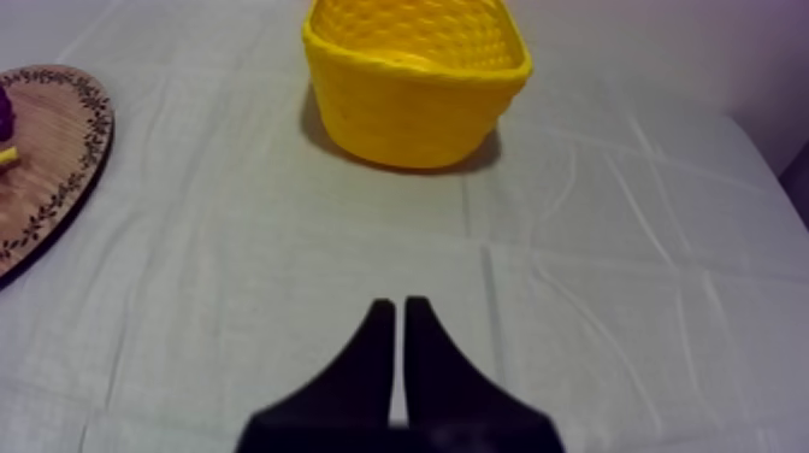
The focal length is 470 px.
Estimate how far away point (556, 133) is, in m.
0.480
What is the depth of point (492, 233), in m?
0.363
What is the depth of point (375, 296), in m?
0.302
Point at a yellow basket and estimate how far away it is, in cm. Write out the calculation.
Position in the image: (408, 113)
Edge pixels: (312, 84), (524, 84)
Size in the image = 524 - 312 = 212 px
True size ≈ 16.0 cm
Depth = focal length × true size / size in the image = 470 × 16.0 / 212 = 35.5 cm
